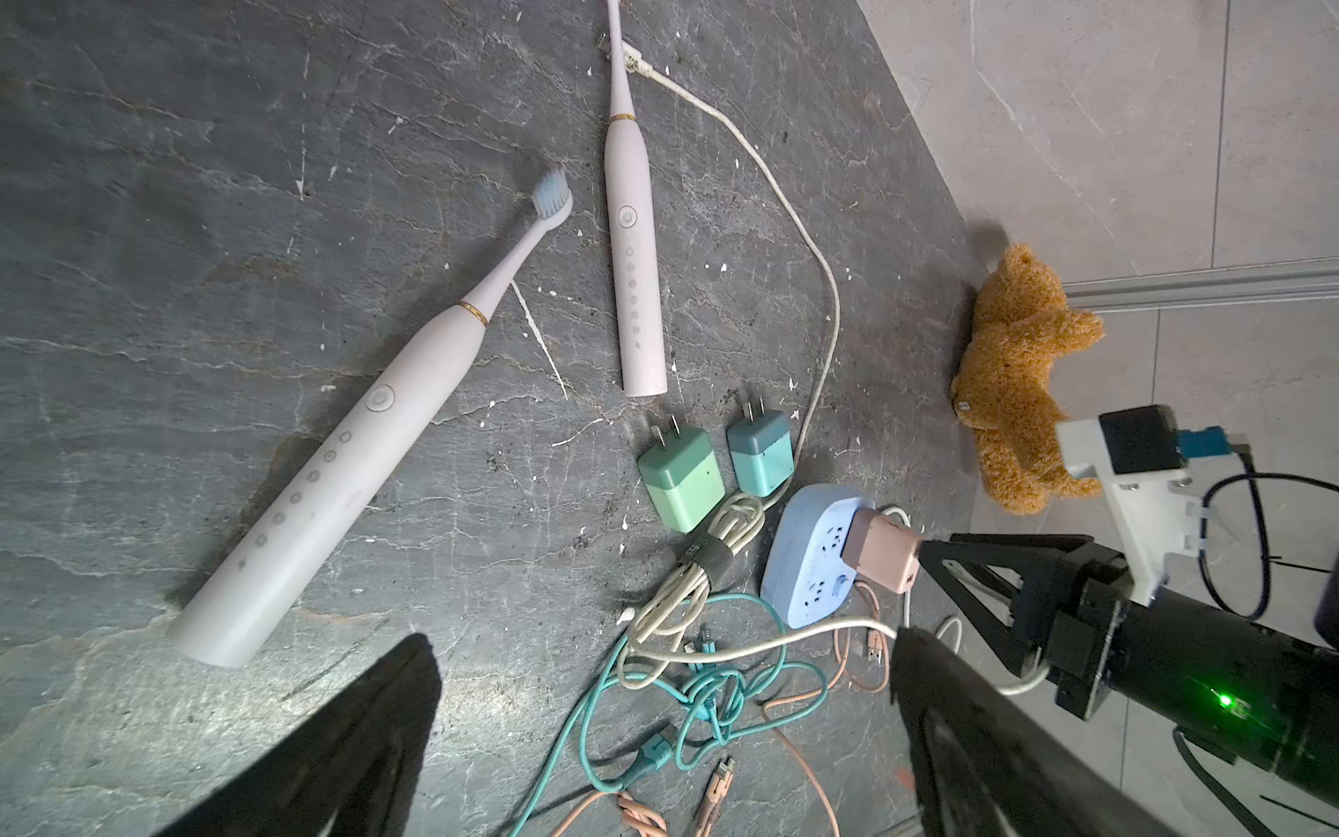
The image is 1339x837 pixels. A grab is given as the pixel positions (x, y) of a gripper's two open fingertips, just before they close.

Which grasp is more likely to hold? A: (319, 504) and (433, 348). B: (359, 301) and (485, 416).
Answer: B

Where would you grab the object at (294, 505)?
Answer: [[368, 335], [464, 409]]

